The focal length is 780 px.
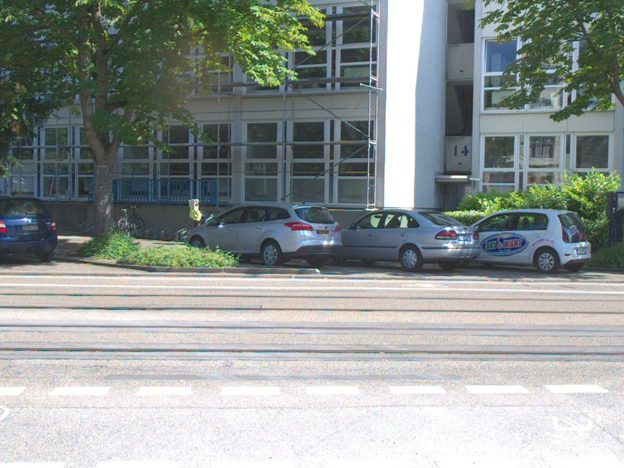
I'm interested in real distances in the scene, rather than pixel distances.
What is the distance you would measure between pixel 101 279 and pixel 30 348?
7.71 meters

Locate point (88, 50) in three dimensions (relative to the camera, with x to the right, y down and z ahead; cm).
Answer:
(-523, -410, 1831)

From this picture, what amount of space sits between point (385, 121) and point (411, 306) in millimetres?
15413

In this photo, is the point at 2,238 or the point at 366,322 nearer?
the point at 366,322

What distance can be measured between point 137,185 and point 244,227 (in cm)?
1104

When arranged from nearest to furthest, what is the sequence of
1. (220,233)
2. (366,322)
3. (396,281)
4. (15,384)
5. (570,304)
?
(15,384) → (366,322) → (570,304) → (396,281) → (220,233)

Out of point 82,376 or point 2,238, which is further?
point 2,238

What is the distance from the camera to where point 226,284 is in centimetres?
1452

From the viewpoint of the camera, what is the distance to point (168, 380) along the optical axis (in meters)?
6.90

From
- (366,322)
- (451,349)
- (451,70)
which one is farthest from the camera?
(451,70)

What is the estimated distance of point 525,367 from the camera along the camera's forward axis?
7.54 meters

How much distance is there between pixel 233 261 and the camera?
17.2 metres

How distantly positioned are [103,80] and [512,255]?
35.6ft

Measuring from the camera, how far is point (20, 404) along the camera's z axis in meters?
6.12

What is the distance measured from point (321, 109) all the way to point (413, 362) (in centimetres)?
2008

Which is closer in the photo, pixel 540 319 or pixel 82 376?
pixel 82 376

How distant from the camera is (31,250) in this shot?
1759cm

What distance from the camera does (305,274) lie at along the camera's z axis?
54.6ft

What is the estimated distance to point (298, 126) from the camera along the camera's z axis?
31.1 m

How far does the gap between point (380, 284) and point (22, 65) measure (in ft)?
43.1

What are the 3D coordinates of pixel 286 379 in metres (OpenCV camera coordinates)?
(-0.22, 1.24, 7.00)

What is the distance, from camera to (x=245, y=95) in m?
28.3

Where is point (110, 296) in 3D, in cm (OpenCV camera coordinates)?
(-315, 93, 1227)
